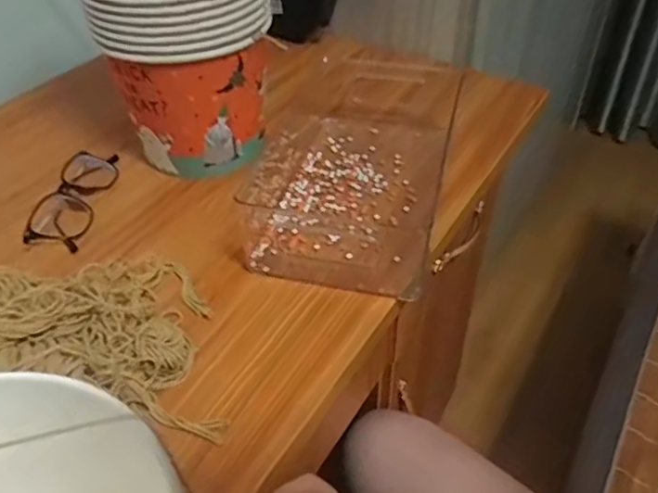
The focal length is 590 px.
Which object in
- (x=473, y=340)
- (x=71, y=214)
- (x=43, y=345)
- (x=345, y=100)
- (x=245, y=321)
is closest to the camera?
(x=43, y=345)

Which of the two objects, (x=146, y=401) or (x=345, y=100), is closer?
(x=146, y=401)

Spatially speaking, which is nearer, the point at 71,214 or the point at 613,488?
the point at 71,214

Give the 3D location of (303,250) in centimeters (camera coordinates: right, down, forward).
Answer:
(-2.1, 0.4, 49.9)

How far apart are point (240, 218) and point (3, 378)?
291mm

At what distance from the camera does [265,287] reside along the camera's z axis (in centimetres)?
47.8

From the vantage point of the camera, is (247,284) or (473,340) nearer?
(247,284)

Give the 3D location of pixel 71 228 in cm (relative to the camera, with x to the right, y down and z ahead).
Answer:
(-23.3, -1.6, 53.0)

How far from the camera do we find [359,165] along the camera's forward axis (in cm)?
58.9

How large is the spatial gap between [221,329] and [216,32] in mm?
245

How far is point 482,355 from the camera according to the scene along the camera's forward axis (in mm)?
1476

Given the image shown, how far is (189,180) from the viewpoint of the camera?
22.76 inches

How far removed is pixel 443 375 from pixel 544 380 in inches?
24.42

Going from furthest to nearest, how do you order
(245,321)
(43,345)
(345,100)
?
(345,100), (245,321), (43,345)

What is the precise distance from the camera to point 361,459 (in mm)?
593

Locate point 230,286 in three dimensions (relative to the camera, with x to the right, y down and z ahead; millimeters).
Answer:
(-81, 33, 483)

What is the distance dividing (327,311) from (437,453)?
23.1cm

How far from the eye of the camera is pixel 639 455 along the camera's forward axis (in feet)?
2.31

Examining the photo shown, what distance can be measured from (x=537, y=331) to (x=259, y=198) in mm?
1045

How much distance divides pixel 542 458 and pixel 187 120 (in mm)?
1300

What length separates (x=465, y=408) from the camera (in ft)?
5.01

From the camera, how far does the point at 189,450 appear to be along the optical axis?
15.69 inches

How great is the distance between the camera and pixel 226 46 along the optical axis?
0.50 metres
